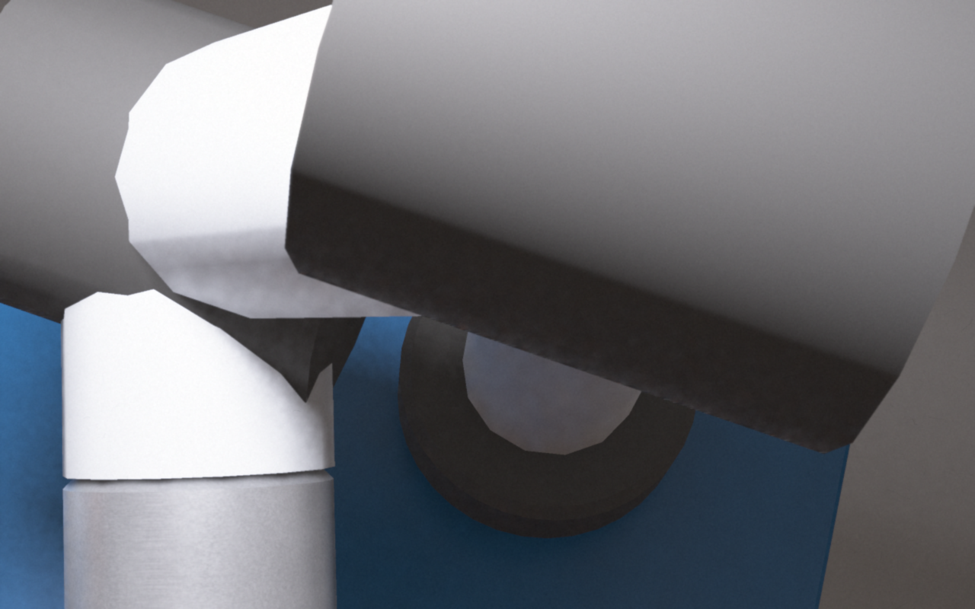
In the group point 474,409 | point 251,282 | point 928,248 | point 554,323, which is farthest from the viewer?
point 474,409

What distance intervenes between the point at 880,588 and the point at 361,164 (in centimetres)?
132.9

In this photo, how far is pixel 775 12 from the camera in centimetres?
20.8

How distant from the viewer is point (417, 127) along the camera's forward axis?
212 mm

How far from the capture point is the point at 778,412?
0.23 m

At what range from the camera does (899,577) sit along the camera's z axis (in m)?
1.46

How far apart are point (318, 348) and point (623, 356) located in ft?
0.43

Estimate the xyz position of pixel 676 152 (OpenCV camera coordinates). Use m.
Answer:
(0.026, -0.021, 0.207)

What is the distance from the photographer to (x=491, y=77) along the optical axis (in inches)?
8.19

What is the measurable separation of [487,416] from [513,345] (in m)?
0.29

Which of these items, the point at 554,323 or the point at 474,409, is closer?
the point at 554,323

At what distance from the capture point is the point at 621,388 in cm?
48.9

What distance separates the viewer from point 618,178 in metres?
0.21

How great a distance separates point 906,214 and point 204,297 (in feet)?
0.58

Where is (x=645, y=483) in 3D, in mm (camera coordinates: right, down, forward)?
(57, 65, 545)

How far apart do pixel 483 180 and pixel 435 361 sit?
0.34m

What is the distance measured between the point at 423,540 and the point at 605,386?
0.400 feet

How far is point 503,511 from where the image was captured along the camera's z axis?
53.9 centimetres

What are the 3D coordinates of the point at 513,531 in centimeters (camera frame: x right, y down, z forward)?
(1.0, 8.5, 56.0)

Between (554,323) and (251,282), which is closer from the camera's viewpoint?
(554,323)

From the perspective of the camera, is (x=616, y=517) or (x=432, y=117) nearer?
(x=432, y=117)

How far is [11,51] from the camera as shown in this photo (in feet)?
1.11

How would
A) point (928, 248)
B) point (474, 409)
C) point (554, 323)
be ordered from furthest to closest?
point (474, 409), point (554, 323), point (928, 248)
